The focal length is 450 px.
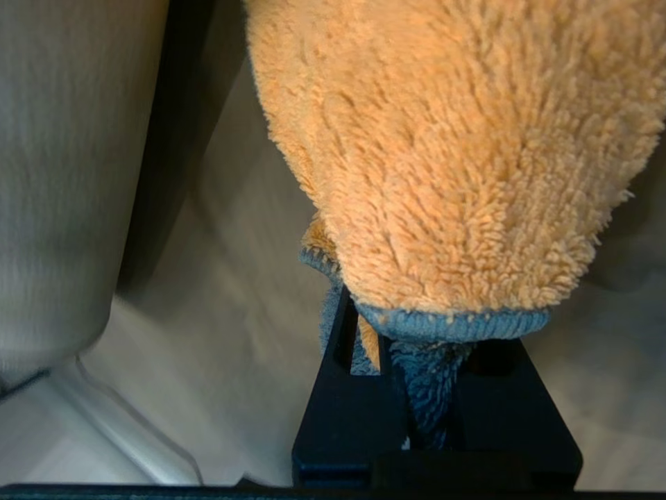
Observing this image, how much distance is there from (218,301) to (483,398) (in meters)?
0.238

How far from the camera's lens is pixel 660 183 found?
91 mm

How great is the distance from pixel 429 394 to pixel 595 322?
0.074 meters

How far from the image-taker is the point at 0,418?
1685 millimetres

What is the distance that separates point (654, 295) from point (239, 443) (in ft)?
1.782

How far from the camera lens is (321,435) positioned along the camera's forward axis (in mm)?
74

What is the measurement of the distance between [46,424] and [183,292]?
1.891 metres

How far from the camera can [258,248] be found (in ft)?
0.717

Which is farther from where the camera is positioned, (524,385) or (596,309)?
(596,309)

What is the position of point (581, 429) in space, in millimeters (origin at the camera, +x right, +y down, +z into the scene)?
(94, 68, 159)

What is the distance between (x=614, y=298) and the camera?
0.381 ft

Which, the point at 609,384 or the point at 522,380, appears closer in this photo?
the point at 522,380

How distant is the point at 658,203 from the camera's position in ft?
0.307

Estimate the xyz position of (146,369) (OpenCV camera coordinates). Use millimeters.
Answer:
(-248, 161, 624)

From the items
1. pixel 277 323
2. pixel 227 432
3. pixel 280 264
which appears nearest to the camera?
pixel 280 264

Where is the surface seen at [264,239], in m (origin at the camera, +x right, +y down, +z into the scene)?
(-0.031, -0.004, 0.209)

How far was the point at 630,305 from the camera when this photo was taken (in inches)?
4.49

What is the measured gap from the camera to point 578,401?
5.92 inches

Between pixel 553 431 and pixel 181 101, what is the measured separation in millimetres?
167

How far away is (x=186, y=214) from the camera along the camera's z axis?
0.239 meters

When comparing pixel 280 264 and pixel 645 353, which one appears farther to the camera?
pixel 280 264

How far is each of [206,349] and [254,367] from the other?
6.6 cm

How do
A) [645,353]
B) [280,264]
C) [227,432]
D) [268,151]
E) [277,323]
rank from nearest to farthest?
[645,353], [268,151], [280,264], [277,323], [227,432]
